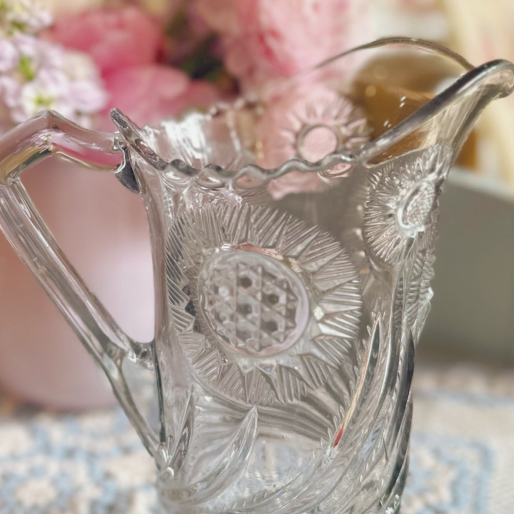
Q: What depth does the camera see the pressed glass pitcher seen at 273,324 at? (Unit: cm) Reply in plain English.
A: Close to 35.5 cm.
Q: What's the range from the camera to the pink ceramic vase seen at 27,307? (Unit: cm) Reply in plain English.
A: The depth is 47.9 cm.
